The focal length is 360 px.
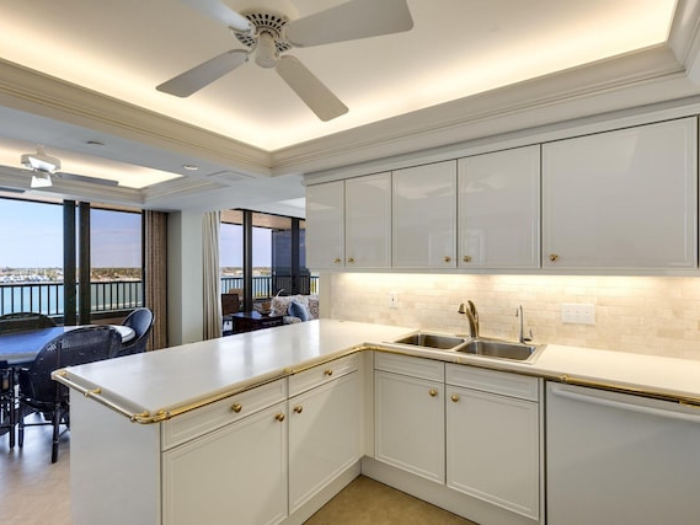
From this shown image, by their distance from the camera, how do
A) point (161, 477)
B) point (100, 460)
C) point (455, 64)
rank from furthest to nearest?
1. point (455, 64)
2. point (100, 460)
3. point (161, 477)

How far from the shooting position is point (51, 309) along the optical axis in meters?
5.24

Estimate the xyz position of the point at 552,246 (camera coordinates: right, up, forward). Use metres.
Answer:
(1.20, 0.09, 2.17)

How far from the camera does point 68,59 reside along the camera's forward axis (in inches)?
78.0

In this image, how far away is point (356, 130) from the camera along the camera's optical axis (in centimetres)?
266

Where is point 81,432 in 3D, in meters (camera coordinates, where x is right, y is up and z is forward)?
(-1.31, -0.83, 1.71)

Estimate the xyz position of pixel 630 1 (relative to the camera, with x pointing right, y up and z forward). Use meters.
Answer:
(1.21, 1.13, 1.59)

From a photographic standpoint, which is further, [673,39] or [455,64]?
[455,64]

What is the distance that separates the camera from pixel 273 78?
222 cm

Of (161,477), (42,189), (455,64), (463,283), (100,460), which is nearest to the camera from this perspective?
(161,477)

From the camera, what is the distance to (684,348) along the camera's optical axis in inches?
80.5

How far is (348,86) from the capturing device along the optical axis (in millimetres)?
2347

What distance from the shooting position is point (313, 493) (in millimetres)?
2059

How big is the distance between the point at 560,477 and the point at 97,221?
607 cm

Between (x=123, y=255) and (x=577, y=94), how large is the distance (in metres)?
5.97

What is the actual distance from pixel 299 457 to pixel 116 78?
2.53m

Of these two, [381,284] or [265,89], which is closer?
[265,89]

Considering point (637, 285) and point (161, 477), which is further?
point (637, 285)

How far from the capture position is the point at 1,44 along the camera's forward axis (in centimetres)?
180

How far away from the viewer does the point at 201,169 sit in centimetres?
314

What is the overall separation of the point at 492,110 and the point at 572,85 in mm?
394

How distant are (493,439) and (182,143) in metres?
2.87

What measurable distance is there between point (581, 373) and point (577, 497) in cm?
61
